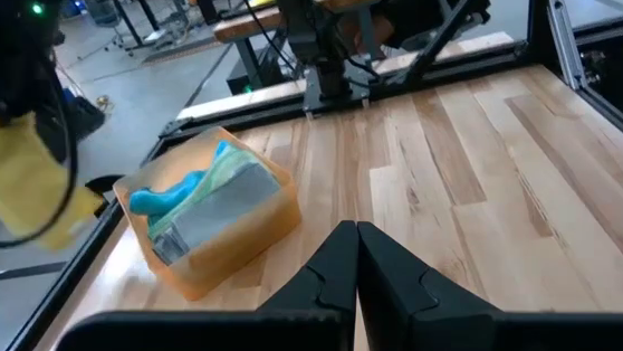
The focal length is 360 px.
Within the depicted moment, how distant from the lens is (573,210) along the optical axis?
0.359 m

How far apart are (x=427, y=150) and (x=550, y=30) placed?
0.292 meters

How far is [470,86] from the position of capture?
614 millimetres

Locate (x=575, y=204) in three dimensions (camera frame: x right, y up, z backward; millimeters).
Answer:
(278, -30, -365)

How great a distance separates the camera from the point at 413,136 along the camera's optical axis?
54.6 cm

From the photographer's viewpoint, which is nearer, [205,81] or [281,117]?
[281,117]

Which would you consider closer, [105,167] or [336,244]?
[336,244]

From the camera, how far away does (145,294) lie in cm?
45.1

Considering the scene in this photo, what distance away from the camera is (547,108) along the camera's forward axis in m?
0.503

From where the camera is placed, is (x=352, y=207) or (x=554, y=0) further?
(x=554, y=0)

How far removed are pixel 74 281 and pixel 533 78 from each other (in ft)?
2.487

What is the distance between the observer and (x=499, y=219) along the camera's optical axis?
0.379m

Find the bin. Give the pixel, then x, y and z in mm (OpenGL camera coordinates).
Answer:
[252,235], at (-68, -70, -426)

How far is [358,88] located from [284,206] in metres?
0.330

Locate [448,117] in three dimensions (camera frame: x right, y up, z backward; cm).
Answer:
(21.6, 9.0, -55.9)

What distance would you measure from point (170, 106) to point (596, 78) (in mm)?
3411

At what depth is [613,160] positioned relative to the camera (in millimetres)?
394

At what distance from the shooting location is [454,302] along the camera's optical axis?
5.9 cm
